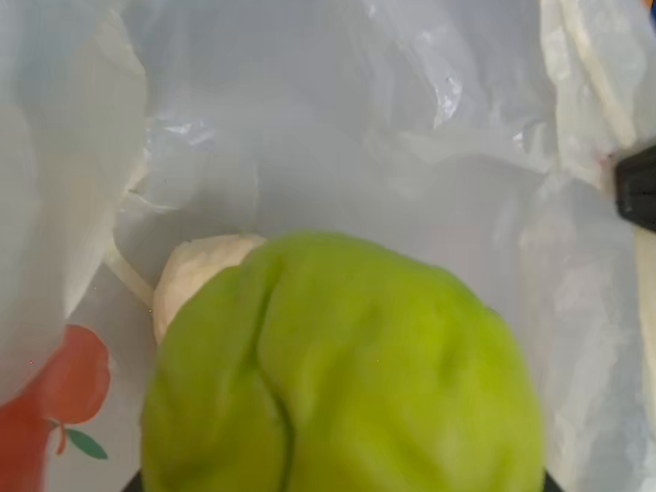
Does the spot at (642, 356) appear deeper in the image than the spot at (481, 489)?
Yes

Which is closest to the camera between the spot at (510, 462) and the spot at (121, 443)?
The spot at (510, 462)

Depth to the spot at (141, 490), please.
8.8 cm

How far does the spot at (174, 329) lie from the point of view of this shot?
8.3 cm

